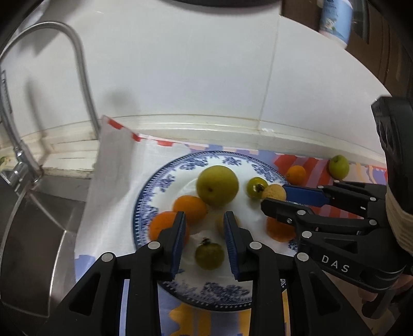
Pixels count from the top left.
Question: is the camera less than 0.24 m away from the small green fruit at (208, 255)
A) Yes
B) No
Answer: A) Yes

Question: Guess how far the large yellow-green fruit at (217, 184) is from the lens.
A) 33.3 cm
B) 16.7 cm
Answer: B) 16.7 cm

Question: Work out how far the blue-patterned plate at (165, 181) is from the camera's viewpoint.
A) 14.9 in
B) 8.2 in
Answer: B) 8.2 in

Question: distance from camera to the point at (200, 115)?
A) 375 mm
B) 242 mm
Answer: B) 242 mm

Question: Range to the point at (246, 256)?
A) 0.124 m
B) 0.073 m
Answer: B) 0.073 m

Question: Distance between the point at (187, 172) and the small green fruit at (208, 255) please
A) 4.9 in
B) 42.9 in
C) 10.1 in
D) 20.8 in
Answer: A) 4.9 in

